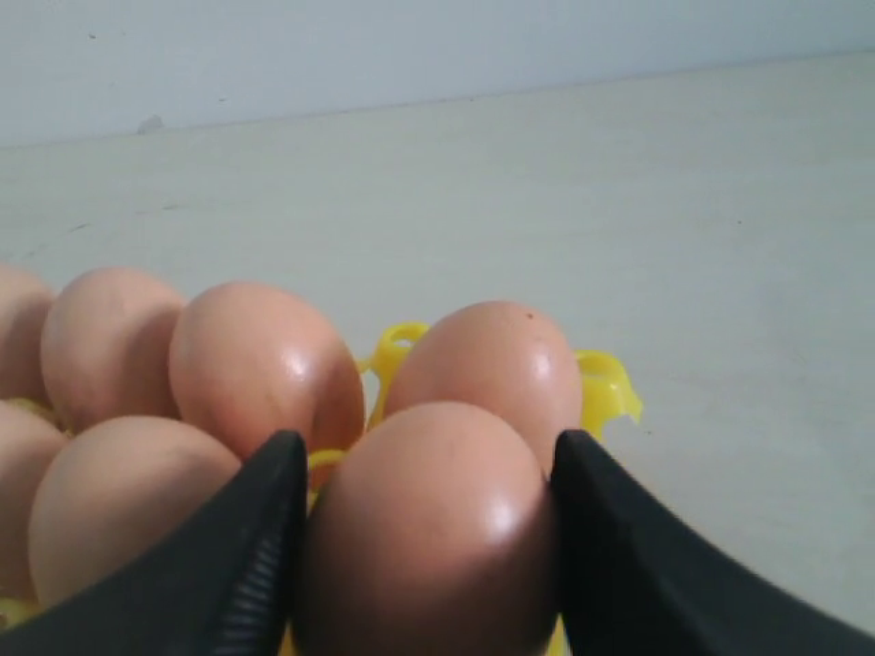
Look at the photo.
fingertip-to-brown egg at (429, 552) distance (millimeters): 35
